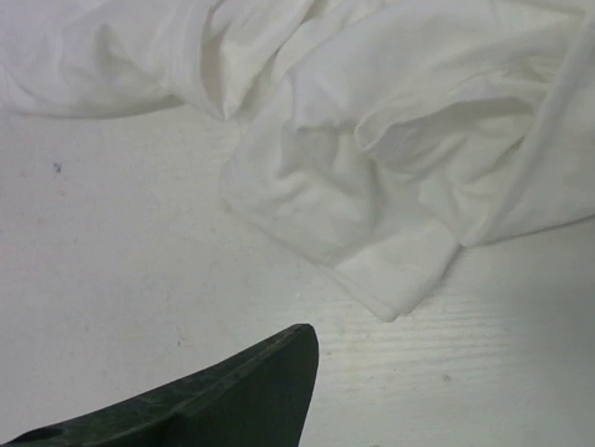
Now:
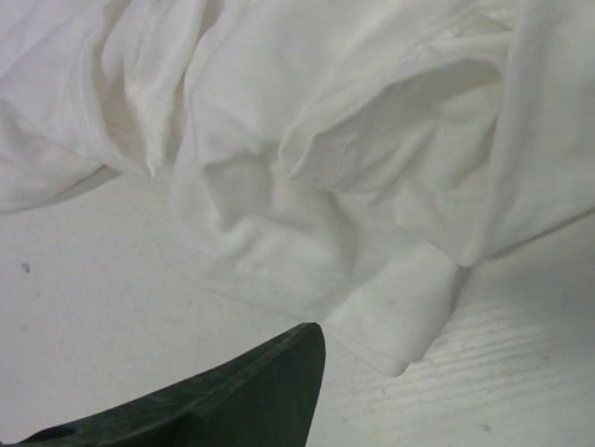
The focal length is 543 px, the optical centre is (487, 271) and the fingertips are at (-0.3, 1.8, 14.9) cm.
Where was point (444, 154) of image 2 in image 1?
[470, 157]
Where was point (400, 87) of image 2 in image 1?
[460, 105]
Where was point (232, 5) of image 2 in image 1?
[339, 10]
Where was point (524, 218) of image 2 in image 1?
[520, 219]
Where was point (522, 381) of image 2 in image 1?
[483, 345]
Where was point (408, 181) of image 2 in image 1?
[438, 171]
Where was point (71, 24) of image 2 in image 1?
out of view
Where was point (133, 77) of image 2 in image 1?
[233, 38]
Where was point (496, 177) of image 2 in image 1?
[510, 184]
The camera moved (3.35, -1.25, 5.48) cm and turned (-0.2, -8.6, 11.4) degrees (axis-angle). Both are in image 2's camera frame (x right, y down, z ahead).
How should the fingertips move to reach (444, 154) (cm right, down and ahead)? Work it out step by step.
In image 1: (470, 157)
Lens distortion: small
Corrected for the turn = (470, 157) rotated by (0.2, 8.6, -11.4) degrees = (529, 152)
Parallax in x = 529 - 444 = 85 px
Pixels from centre = 529 - 487 = 42 px
Depth = (focal length × move right - pixels from centre × move ahead) / parallax = (543 × 3.35 - 42 × 5.48) / 85 = (1819.05 - 230.16) / 85 = 1588.89 / 85 = 18.7 cm
Right of the camera = (x - centre x) × depth / focal length = (444 - 487) × 18.7 / 543 = -1.5 cm
Down from the camera = (y - centre y) × depth / focal length = (154 - 271) × 18.7 / 543 = -4.0 cm
Offset = (right, down, depth) - fingertips = (-1.5, -4.0, 18.7) - (-0.3, 1.8, 14.9) = (-1.2, -5.8, 3.8) cm
Is that point where the fingertips would close? no
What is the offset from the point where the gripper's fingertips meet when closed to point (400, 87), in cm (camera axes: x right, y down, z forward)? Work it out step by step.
In image 1: (460, 105)
Lens distortion: small
Corrected for the turn = (460, 105) rotated by (0.2, 8.6, -11.4) degrees = (509, 104)
Parallax in x = 509 - 400 = 109 px
Pixels from centre = 509 - 487 = 22 px
Depth = (focal length × move right - pixels from centre × move ahead) / parallax = (543 × 3.35 - 22 × 5.48) / 109 = (1819.05 - 120.56) / 109 = 1698.49 / 109 = 15.6 cm
Right of the camera = (x - centre x) × depth / focal length = (400 - 487) × 15.6 / 543 = -2.5 cm
Down from the camera = (y - centre y) × depth / focal length = (87 - 271) × 15.6 / 543 = -5.3 cm
Offset = (right, down, depth) - fingertips = (-2.5, -5.3, 15.6) - (-0.3, 1.8, 14.9) = (-2.2, -7.1, 0.7) cm
Is that point where the fingertips would close? no
